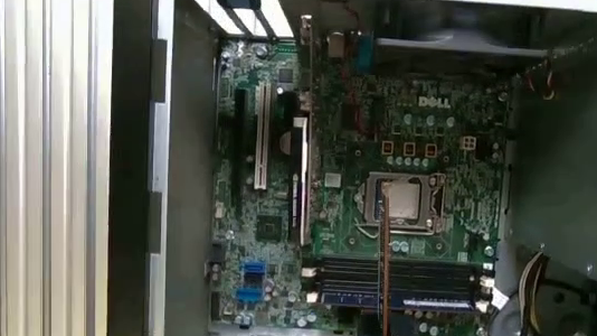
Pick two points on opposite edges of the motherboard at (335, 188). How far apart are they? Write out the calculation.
Physical size ≈ 24.4 cm
Edge pixels: (215, 181), (499, 198)
Size in the image = √((499 - 215)² + (198 - 181)²) = 285 px
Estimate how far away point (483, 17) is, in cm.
22.8
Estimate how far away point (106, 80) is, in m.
0.383
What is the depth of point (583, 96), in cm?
26.9
